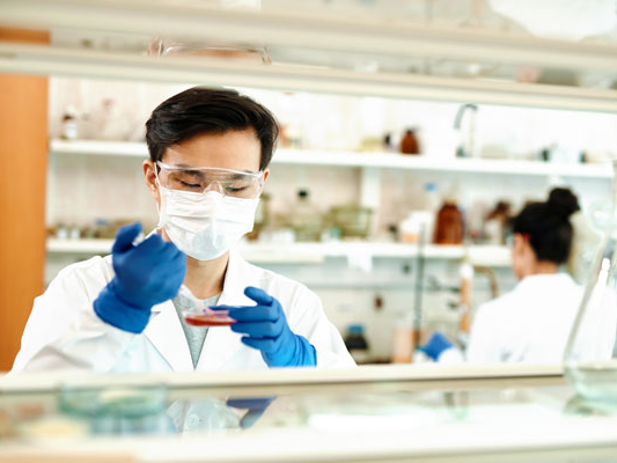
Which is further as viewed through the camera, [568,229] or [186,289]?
[568,229]

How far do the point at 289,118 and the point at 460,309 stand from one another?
1451 mm

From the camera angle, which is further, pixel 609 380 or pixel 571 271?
pixel 571 271

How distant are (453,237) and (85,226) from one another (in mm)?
2050

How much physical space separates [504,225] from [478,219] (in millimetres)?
183

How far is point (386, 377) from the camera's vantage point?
0.81 m

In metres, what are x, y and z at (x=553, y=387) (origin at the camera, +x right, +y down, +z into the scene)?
(0.32, 0.21, 0.82)

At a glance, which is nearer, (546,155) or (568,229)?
(568,229)

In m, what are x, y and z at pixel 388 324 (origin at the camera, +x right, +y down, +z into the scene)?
(0.49, 0.57, 3.81)

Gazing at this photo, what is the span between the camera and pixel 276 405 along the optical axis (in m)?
0.72

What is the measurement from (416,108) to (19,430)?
3406mm

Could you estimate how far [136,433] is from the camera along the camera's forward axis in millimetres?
590

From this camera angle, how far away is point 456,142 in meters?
3.53

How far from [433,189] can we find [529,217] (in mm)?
1059

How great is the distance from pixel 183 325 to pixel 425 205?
8.18 feet

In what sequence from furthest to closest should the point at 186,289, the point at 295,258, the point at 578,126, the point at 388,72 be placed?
1. the point at 578,126
2. the point at 295,258
3. the point at 186,289
4. the point at 388,72

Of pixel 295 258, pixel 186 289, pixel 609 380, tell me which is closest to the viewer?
pixel 609 380

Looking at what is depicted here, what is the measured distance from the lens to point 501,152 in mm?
3709

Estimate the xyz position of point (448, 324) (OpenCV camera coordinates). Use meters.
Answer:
(0.82, 0.55, 3.65)

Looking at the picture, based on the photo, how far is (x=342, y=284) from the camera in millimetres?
3719

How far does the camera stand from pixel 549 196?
8.42 feet

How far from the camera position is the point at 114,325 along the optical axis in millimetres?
1066

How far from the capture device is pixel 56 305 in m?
1.37
